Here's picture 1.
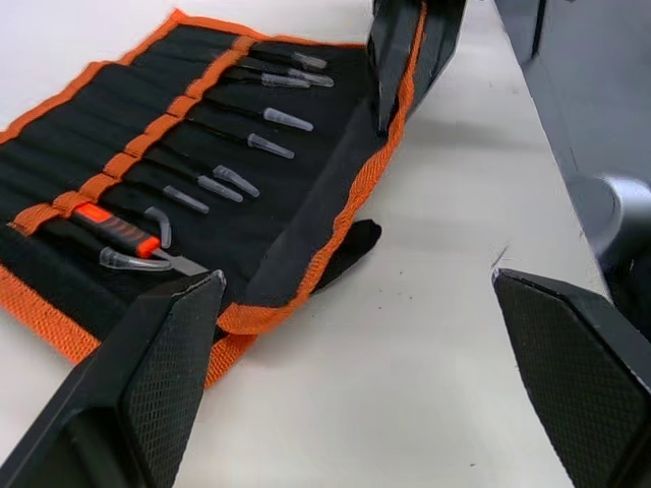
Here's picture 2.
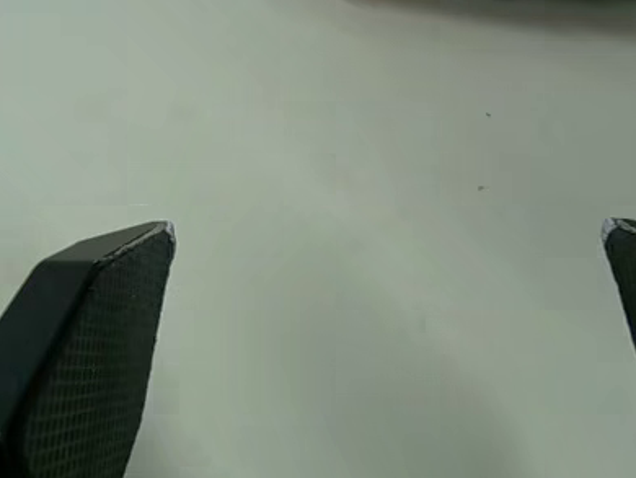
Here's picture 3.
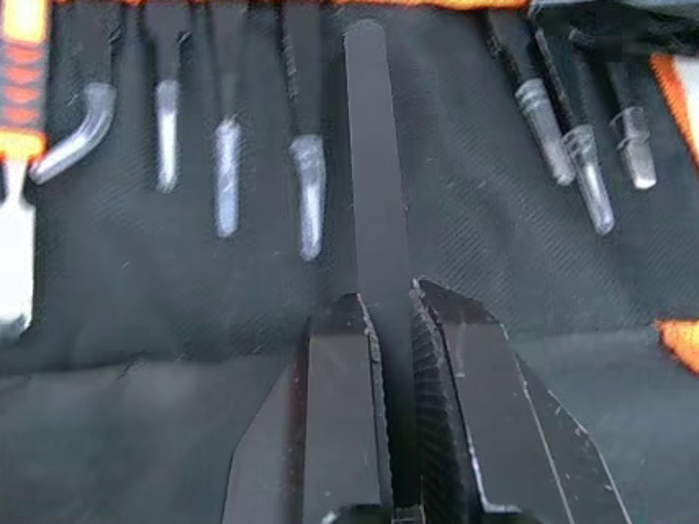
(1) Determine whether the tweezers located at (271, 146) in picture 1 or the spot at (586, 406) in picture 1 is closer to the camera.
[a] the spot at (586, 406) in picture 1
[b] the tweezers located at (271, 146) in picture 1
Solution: [a]
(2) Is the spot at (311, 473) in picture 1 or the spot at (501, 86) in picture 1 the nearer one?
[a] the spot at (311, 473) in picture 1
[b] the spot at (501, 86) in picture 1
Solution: [a]
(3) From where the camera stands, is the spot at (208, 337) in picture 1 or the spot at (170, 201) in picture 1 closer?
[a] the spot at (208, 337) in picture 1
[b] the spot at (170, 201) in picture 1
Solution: [a]
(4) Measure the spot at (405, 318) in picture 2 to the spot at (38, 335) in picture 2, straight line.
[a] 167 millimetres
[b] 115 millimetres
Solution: [b]
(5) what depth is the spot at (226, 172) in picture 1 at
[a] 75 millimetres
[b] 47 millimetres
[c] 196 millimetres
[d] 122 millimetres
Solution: [c]
